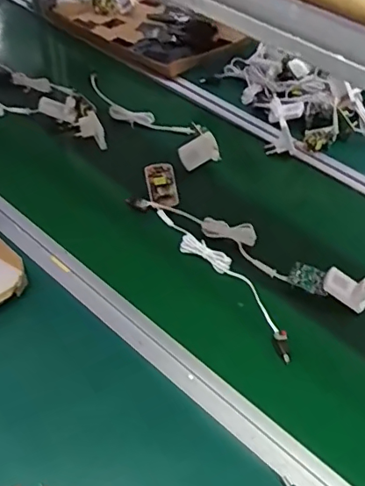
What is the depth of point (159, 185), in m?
0.73
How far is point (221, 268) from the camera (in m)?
0.66
